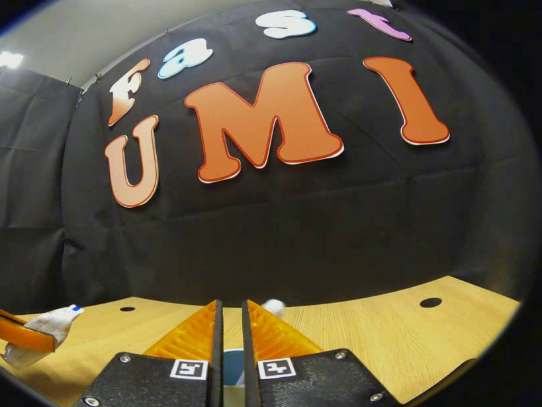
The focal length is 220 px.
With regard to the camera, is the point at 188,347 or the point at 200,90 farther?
the point at 200,90

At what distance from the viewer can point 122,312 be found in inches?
17.66

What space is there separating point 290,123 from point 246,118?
0.114m

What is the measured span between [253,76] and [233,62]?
102mm

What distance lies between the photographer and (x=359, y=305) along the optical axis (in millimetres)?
427

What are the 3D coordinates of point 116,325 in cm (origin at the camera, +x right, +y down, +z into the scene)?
(-37.7, 35.9, 34.6)

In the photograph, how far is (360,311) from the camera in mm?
393

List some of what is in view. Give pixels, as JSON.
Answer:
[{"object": "toothpaste", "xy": [47, 325]}]

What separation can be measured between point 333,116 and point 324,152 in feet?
0.355

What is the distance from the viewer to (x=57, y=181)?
557 millimetres

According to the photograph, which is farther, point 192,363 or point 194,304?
point 194,304

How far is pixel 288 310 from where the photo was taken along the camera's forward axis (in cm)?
48.1

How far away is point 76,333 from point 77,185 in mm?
676

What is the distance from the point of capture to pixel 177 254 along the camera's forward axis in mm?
575

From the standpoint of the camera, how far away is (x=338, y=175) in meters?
0.467

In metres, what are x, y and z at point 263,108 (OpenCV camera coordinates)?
(-0.008, -0.271, 0.487)

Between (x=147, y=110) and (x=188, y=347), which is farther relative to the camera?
(x=147, y=110)

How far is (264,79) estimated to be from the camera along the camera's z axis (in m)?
0.479
